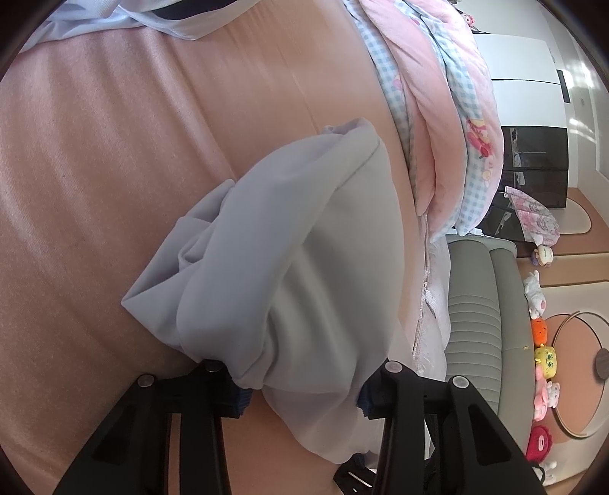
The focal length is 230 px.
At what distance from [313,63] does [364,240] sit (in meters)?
0.225

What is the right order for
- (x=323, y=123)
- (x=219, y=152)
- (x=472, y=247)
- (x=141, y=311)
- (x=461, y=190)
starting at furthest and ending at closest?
(x=472, y=247) → (x=461, y=190) → (x=323, y=123) → (x=219, y=152) → (x=141, y=311)

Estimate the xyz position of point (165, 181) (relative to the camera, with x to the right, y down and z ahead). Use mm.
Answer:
(-50, -29, 71)

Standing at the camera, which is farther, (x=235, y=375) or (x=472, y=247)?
(x=472, y=247)

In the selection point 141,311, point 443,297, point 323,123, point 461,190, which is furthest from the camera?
point 443,297

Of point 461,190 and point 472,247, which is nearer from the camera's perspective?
point 461,190

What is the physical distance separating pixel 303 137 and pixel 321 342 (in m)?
0.141

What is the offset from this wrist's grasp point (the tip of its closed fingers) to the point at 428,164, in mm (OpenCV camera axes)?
(352, -298, 405)

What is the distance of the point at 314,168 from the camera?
2.38 inches

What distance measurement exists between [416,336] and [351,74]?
0.636 metres

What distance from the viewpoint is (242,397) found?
0.235 ft

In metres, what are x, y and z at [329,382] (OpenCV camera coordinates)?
(0.009, 0.039, 0.067)

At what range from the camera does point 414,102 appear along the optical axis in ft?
1.502

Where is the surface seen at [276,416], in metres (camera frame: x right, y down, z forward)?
(-0.015, 0.093, 0.115)

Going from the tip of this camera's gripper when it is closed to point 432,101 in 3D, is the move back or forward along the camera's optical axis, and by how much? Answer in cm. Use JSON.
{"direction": "forward", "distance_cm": 28.0}

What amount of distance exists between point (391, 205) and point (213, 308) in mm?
63

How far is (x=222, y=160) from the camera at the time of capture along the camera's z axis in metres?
0.094

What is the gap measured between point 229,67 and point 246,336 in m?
0.135

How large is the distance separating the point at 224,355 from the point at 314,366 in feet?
0.094

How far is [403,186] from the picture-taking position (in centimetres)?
48.5

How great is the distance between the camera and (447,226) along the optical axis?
0.593m

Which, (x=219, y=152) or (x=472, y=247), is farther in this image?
(x=472, y=247)

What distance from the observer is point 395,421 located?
0.178ft

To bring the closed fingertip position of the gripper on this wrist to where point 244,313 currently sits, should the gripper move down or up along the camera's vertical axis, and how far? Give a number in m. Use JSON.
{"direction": "up", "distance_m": 0.020}

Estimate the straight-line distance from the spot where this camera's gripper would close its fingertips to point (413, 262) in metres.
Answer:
0.469

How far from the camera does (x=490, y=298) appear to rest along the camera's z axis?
904 mm

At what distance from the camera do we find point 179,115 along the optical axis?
0.241 ft
